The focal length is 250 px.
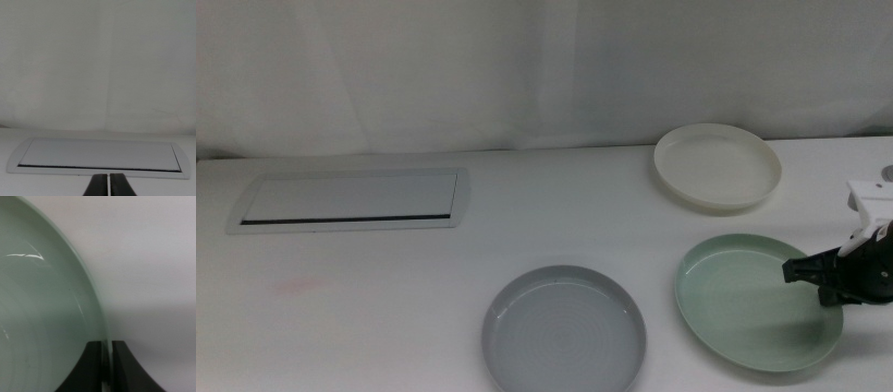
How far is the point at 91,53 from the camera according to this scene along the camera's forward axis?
1.655ft

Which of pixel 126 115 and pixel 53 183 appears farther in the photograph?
pixel 126 115

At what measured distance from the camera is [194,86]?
1.708 ft

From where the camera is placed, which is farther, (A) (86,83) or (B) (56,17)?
(A) (86,83)

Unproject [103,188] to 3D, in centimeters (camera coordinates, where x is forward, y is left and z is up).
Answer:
(8.3, -0.2, -3.0)

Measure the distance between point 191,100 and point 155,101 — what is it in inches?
3.25

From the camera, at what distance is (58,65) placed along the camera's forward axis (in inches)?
20.66

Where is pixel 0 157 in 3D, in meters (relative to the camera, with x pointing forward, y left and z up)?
(0.487, 0.184, -0.112)

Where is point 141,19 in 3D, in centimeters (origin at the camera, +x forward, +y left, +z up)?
(46.6, -8.4, 15.0)

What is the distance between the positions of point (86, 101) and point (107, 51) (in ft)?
0.402

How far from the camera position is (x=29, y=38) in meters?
0.506

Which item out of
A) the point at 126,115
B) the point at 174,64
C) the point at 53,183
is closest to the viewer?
the point at 53,183

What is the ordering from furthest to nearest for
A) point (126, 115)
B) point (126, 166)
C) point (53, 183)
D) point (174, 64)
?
point (126, 115) → point (174, 64) → point (126, 166) → point (53, 183)

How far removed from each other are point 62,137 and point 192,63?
0.324 meters

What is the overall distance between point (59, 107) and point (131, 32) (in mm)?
230

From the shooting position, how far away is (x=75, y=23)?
0.481 metres

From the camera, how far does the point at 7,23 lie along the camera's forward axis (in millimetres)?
497

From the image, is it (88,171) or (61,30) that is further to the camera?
(61,30)

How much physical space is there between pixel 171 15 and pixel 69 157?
33.5 centimetres

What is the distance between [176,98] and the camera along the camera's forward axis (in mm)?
536

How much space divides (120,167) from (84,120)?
0.534 ft

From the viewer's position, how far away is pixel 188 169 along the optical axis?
17.73 inches

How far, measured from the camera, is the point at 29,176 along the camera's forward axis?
431 millimetres
